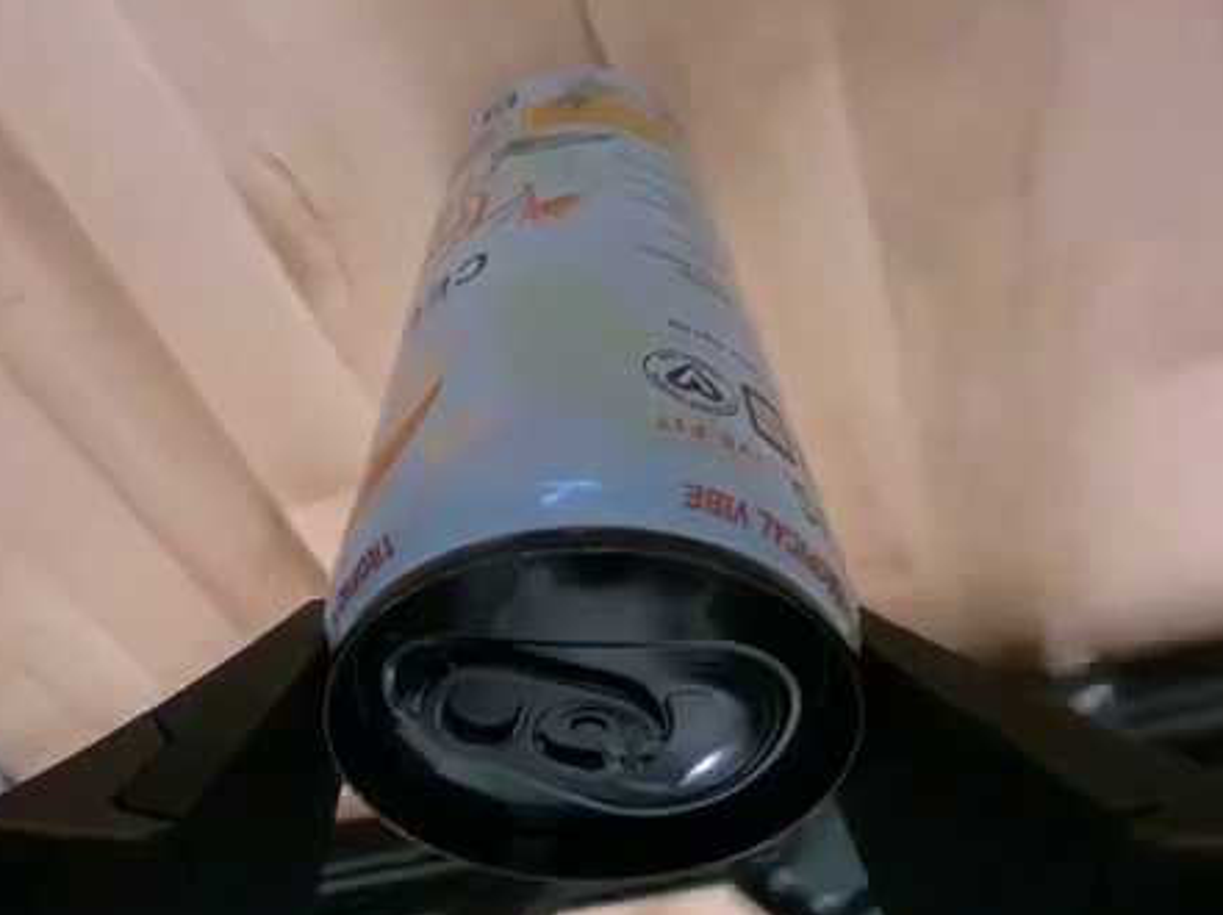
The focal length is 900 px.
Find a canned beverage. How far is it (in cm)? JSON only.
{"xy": [597, 711], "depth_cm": 8.6}
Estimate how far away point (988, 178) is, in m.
0.204
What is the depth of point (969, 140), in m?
0.199
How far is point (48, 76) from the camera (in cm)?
20.0
